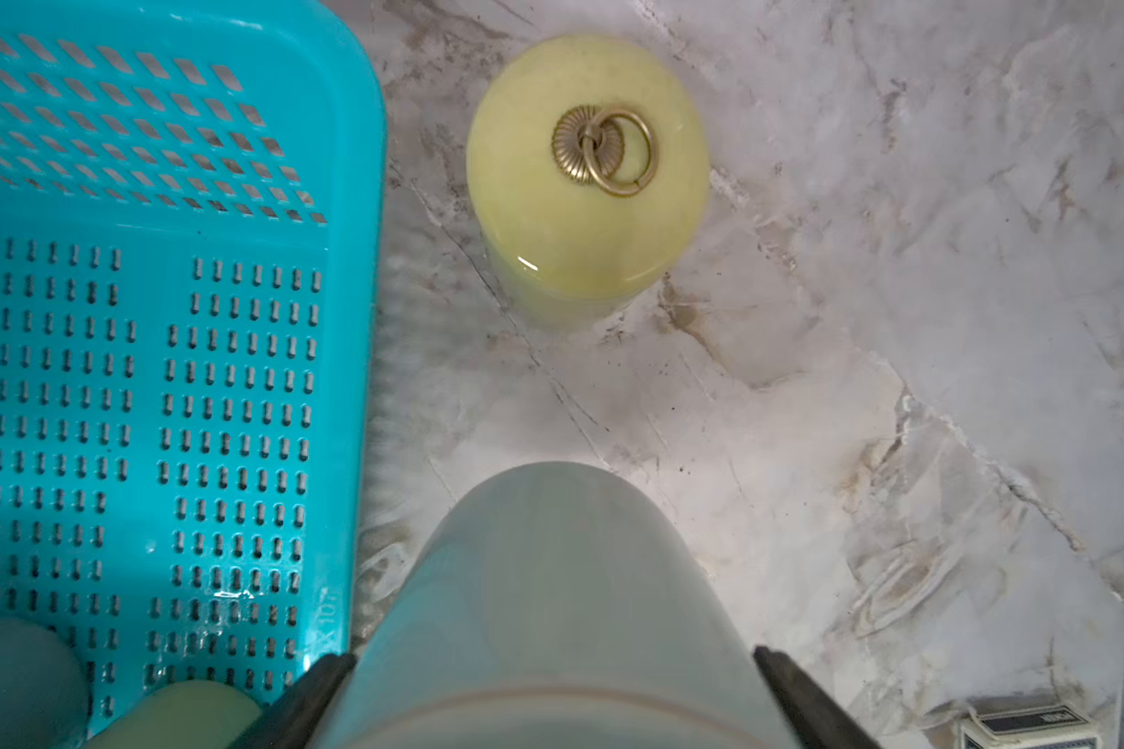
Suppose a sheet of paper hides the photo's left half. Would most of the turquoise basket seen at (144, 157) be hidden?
yes
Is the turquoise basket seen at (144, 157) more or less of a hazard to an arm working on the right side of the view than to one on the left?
less
